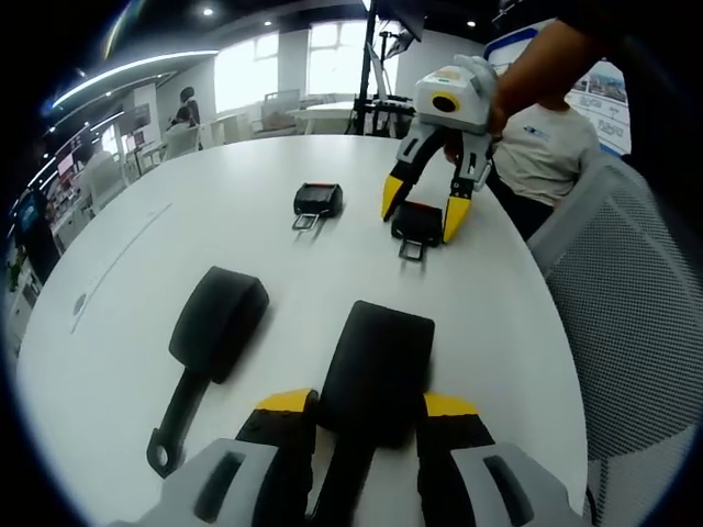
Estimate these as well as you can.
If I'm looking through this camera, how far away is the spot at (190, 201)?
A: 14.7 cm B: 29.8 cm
B
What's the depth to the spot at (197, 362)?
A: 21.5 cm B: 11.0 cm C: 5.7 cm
B
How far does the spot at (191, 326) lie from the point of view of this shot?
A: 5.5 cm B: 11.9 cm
B
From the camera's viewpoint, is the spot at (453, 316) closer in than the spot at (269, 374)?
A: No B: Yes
A
